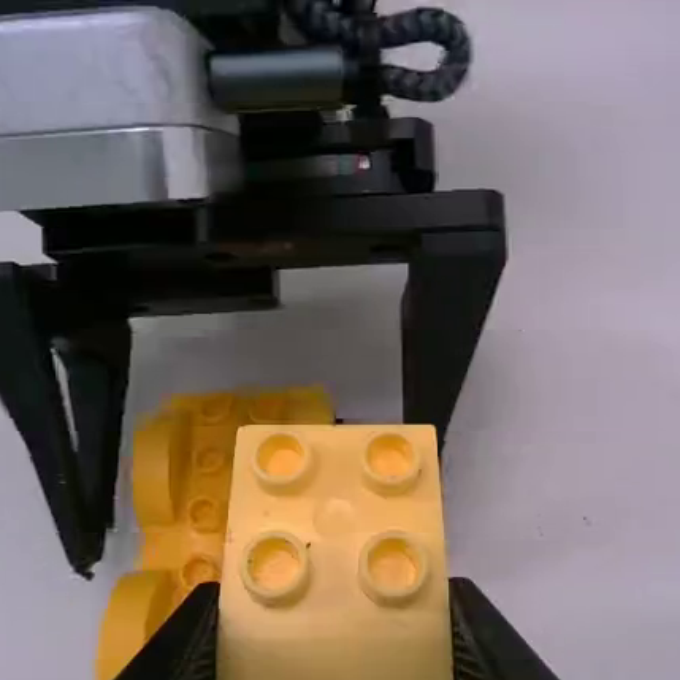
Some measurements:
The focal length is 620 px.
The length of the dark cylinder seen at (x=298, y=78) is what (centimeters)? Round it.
2 centimeters
